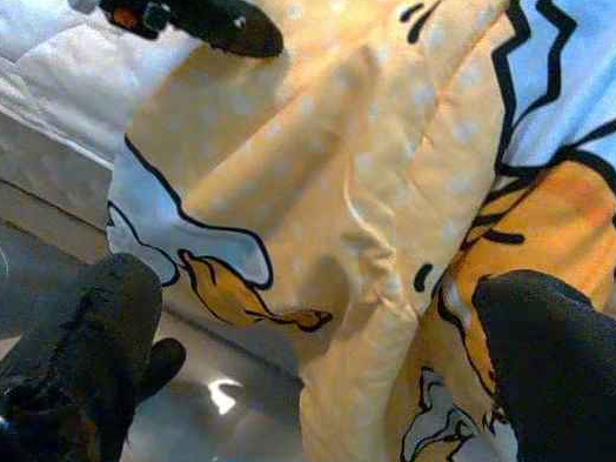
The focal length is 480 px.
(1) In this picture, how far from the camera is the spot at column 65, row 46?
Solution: 37.4 centimetres
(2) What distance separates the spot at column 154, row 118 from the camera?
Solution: 33.7 centimetres
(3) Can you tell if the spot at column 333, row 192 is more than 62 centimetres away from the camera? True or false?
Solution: False
